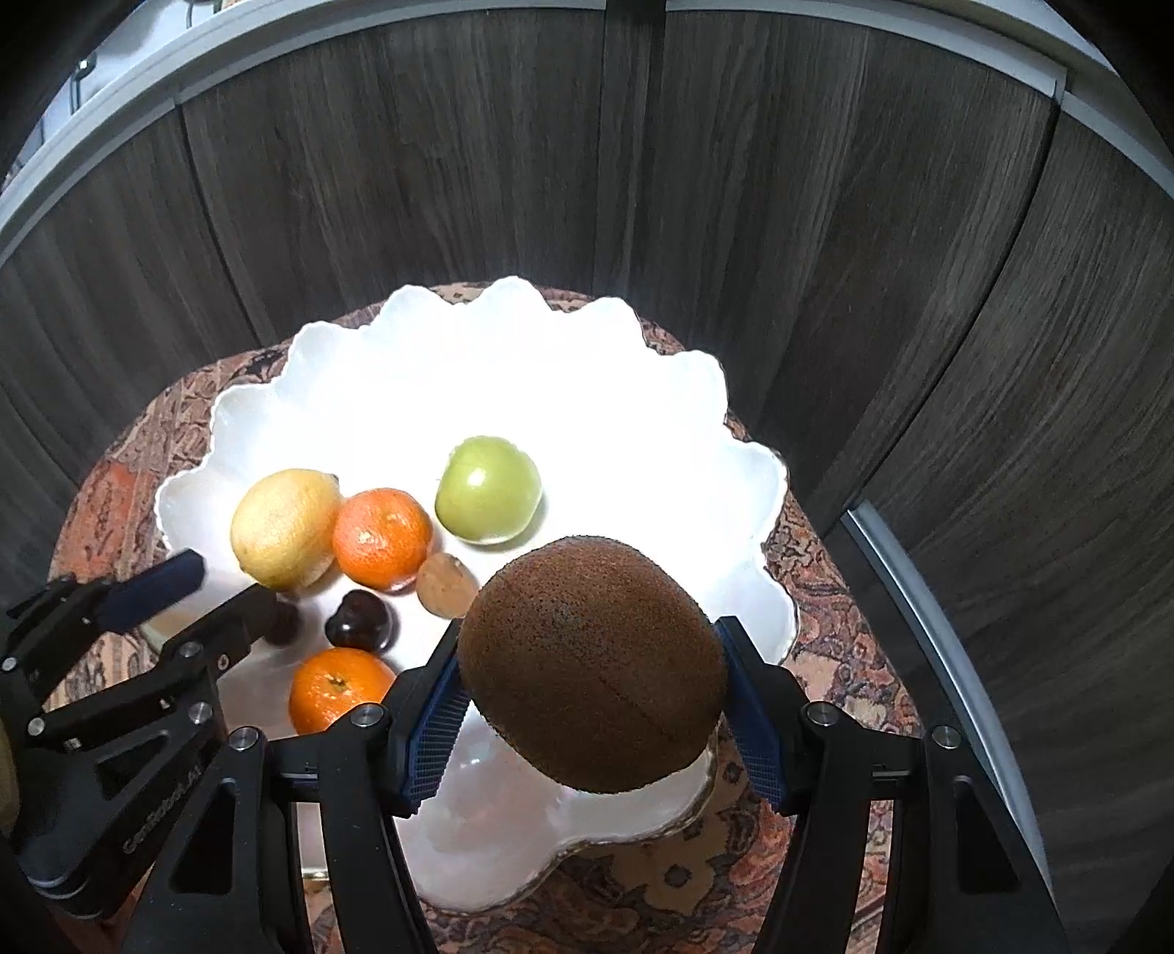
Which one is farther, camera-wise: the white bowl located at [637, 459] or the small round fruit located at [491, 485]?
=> The white bowl.
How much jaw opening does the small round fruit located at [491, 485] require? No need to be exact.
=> Around 0.04 meters.
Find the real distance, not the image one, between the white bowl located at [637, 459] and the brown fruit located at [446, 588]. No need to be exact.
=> Around 0.11 meters.
